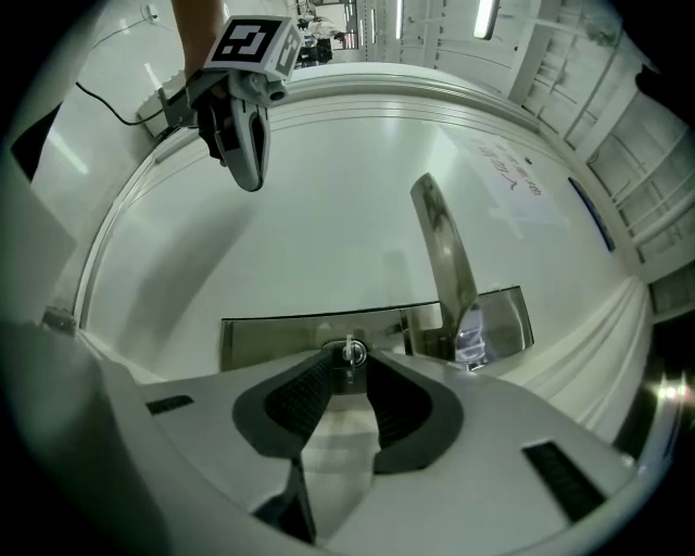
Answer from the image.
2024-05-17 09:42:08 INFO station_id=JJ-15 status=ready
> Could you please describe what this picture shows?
A fisheye view from a gripper shows its dark-padded jaws in front of a pale panel with shiny metal plates and a lever handle, while a hand holds another device with a black-and-white marker at the upper left.
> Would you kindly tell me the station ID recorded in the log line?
JJ-15
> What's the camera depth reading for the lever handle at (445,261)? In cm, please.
9.5 centimeters
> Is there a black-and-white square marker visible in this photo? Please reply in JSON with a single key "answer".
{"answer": "yes"}
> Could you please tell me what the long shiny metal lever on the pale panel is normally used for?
Opening or latching something
